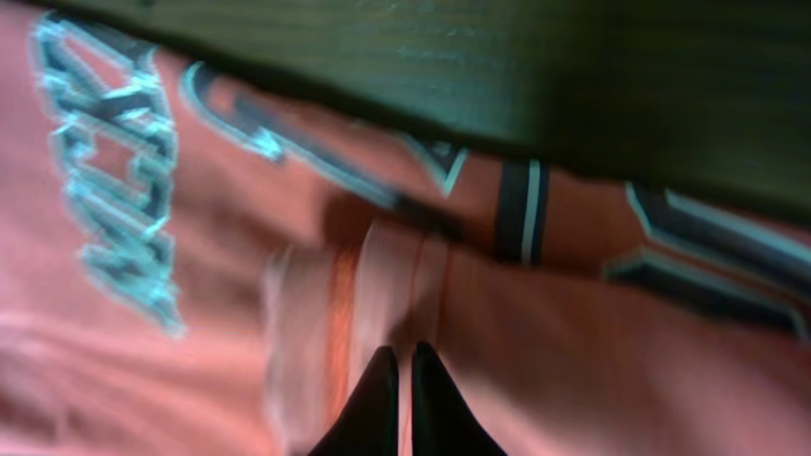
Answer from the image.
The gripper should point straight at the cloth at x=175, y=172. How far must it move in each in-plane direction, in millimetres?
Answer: left 70 mm, then up 33 mm
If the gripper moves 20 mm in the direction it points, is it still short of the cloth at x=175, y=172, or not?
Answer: yep
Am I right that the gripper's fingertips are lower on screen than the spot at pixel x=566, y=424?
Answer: nope
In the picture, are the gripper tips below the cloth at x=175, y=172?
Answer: yep
